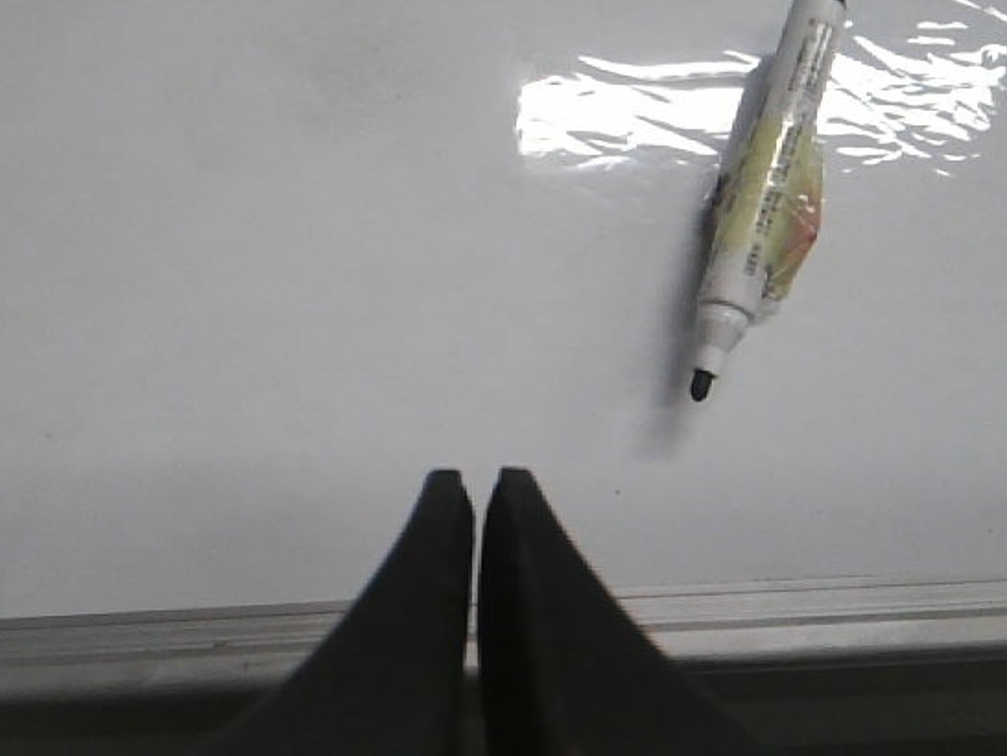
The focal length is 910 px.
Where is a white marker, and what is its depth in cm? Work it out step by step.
Location: (770, 198)
Edges: (720, 183), (819, 200)
Apparent size = sqrt((819 - 720)**2 + (200 - 183)**2) = 100 px
Actual size ~ 2.7 cm
Depth = focal length * actual size / apparent size = 910 * 2.7 / 100 = 24.6 cm
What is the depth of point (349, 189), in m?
0.269
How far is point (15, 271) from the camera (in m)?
0.258
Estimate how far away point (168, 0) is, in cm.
28.6
